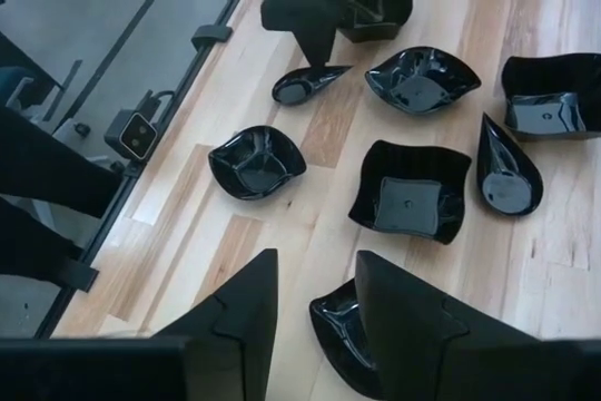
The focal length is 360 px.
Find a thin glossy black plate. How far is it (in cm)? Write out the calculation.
Position in the image: (410, 204)
Opposite edges: (360, 180), (463, 199)
Span in pixels = √((463 − 360)² + (199 − 180)²) = 105 px
Actual span ≈ 8.8 cm
Distance = focal length × actual span / span in pixels = 360 × 8.8 / 105 = 30.2 cm
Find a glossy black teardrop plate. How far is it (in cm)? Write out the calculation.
Position in the image: (511, 187)
Opposite edges: (478, 144), (533, 211)
Span in pixels = √((533 − 478)² + (211 − 144)²) = 87 px
Actual span ≈ 7.3 cm
Distance = focal length × actual span / span in pixels = 360 × 7.3 / 87 = 30.2 cm
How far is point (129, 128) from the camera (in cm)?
41.6
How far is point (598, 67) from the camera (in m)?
0.312
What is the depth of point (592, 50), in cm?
35.8
